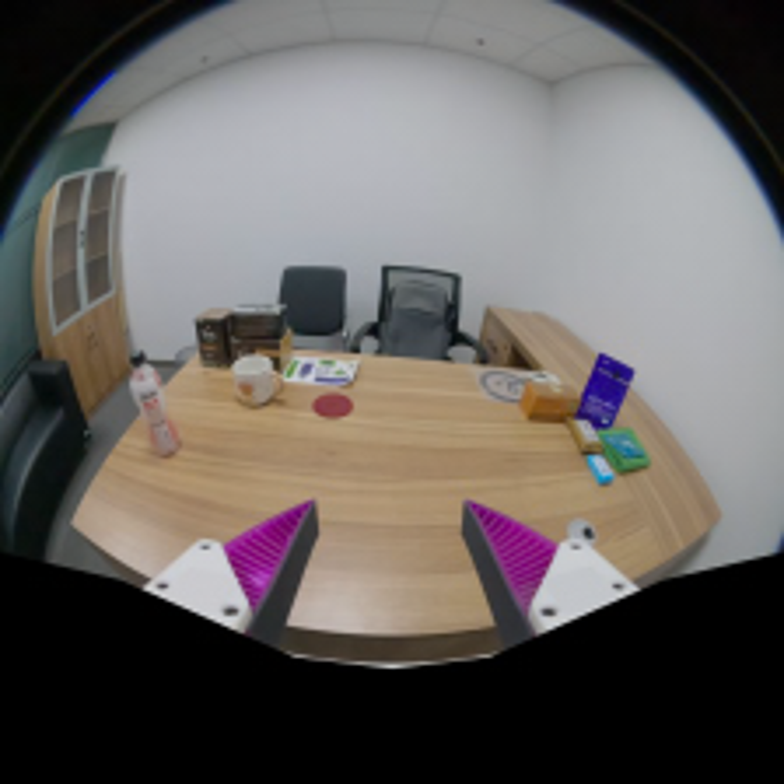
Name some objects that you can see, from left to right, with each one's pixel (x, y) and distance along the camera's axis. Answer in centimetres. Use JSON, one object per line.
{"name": "pink plastic bottle", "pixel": [145, 386], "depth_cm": 38.9}
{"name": "dark brown box", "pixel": [211, 327], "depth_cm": 69.3}
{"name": "dark brown box", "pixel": [246, 320], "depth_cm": 68.2}
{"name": "white mug", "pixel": [257, 383], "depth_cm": 60.4}
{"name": "dark brown box", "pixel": [278, 351], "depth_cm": 72.6}
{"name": "white paper booklet", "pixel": [302, 369], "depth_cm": 80.5}
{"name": "black office chair", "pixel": [313, 295], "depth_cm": 160.2}
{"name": "red round coaster", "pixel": [327, 404], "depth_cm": 68.2}
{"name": "black office chair", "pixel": [418, 309], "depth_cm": 143.7}
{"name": "wooden cabinet", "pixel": [502, 348], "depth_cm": 136.9}
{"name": "orange box", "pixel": [544, 400], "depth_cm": 68.3}
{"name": "blue small box", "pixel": [596, 463], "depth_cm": 56.4}
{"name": "purple box", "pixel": [610, 379], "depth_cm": 66.2}
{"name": "green packet", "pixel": [624, 453], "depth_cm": 57.9}

